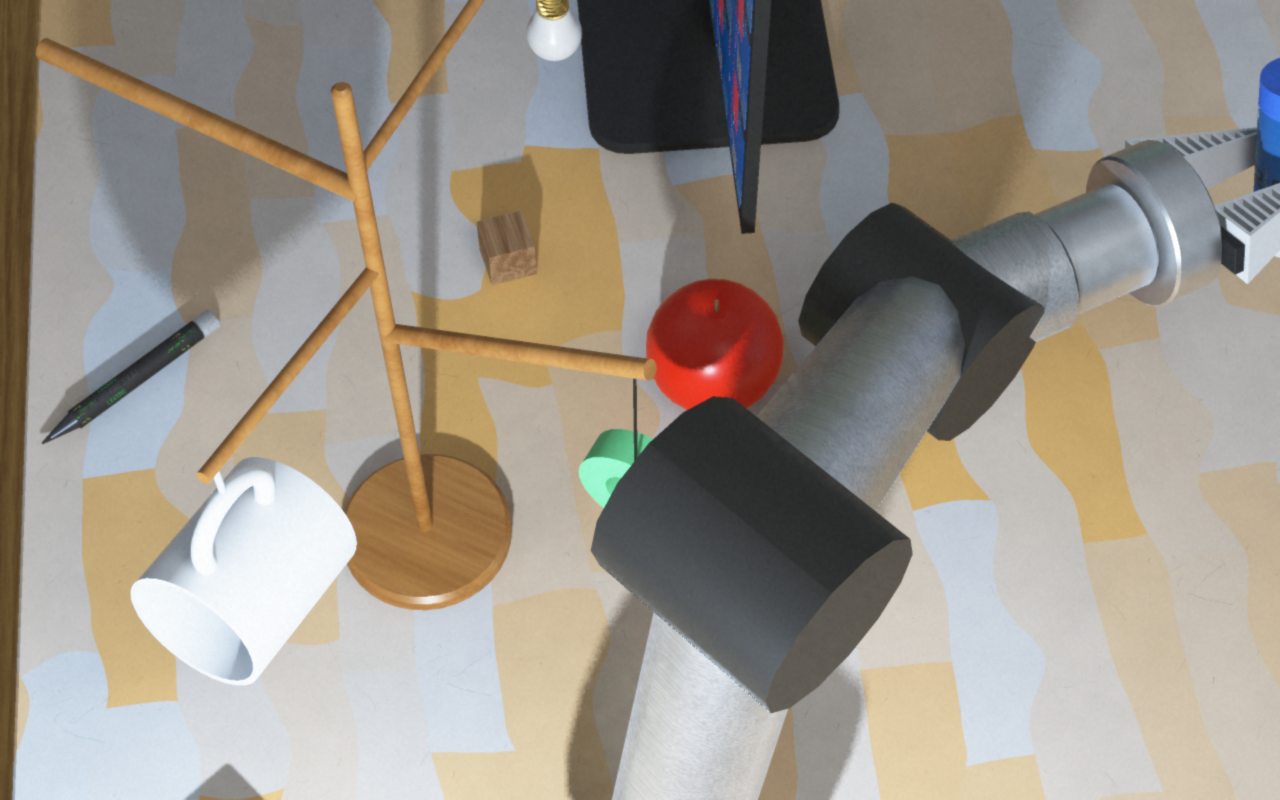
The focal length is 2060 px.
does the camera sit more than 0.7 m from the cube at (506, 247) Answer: Yep.
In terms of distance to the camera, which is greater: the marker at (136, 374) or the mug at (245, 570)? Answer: marker
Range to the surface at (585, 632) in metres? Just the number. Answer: 1.19
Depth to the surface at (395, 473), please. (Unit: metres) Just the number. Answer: 1.23
